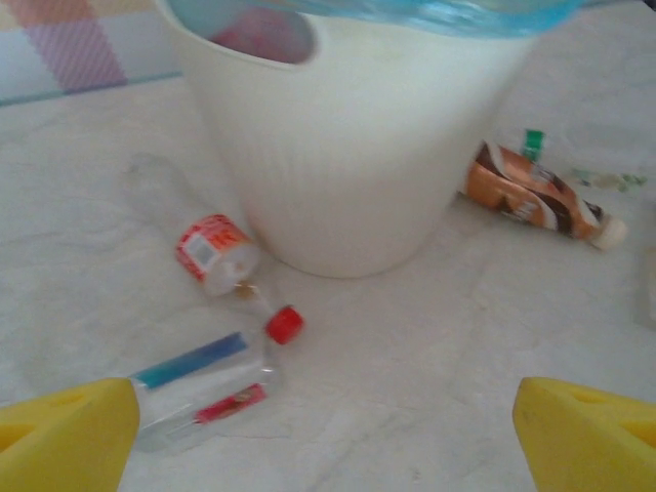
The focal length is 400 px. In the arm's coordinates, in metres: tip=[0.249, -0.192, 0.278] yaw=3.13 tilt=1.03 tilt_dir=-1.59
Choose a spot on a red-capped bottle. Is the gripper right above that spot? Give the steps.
Red-capped bottle: pixel (205, 384)
Where the gripper would land: (318, 474)
Offset right in the picture: about -0.086 m
Offset up in the picture: about 0.057 m
Picture right, in the arm's axes = (cos(yaw), sin(yaw)) = (cos(3.13), sin(3.13)) = (-1.000, 0.012)
Picture up, in the arm's axes = (-sin(yaw), cos(yaw)) = (-0.012, -1.000)
Move = offset right * picture right + offset up * picture up = -0.086 * (-1.000, 0.012) + 0.057 * (-0.012, -1.000) = (0.085, -0.058) m
Target = tip + move = (0.249, -0.192) + (0.085, -0.058) = (0.334, -0.250) m
Length of the move = sqrt(0.085^2 + (-0.058)^2) = 0.103 m
Lined up (within 0.02 m)? 0.103 >= 0.02, so no
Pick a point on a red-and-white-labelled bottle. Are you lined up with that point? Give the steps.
Red-and-white-labelled bottle: pixel (210, 250)
Where the gripper would land: (318, 474)
Offset right in the picture: about -0.093 m
Offset up in the picture: about 0.164 m
Picture right, in the arm's axes = (cos(yaw), sin(yaw)) = (cos(3.13), sin(3.13)) = (-1.000, 0.012)
Picture up, in the arm's axes = (-sin(yaw), cos(yaw)) = (-0.012, -1.000)
Move = offset right * picture right + offset up * picture up = -0.093 * (-1.000, 0.012) + 0.164 * (-0.012, -1.000) = (0.091, -0.165) m
Target = tip + move = (0.249, -0.192) + (0.091, -0.165) = (0.340, -0.357) m
Length of the move = sqrt(0.091^2 + (-0.165)^2) = 0.188 m
Lined up (within 0.02 m)? 0.188 >= 0.02, so no
